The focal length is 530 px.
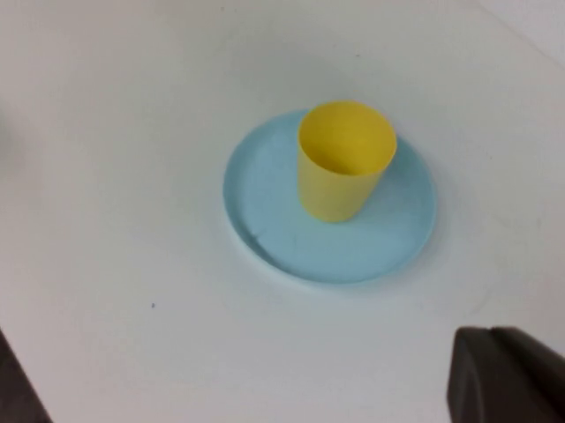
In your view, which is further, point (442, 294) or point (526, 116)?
point (526, 116)

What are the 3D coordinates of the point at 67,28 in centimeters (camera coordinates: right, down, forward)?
(-21.2, -19.4, 54.9)

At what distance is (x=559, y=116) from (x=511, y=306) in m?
0.213

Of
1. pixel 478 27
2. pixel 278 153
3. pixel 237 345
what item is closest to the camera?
pixel 237 345

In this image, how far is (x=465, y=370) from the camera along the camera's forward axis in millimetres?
104

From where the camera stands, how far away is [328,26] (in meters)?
0.567

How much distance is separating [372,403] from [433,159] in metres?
0.229

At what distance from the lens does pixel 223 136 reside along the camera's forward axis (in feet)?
1.617

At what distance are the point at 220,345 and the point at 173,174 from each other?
160 millimetres

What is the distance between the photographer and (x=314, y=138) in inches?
16.94

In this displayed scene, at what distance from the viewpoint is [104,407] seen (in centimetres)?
37.1

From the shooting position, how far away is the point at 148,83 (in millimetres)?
520

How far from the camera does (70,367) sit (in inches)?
15.10

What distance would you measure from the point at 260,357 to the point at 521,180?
11.14 inches

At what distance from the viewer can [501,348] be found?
101 millimetres

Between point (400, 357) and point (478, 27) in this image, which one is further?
point (478, 27)

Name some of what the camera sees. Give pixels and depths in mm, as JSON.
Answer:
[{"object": "cup", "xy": [340, 181], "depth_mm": 385}, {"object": "plate", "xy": [265, 207], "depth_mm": 456}]

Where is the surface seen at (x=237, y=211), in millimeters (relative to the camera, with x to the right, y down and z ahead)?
(-32, -5, 450)
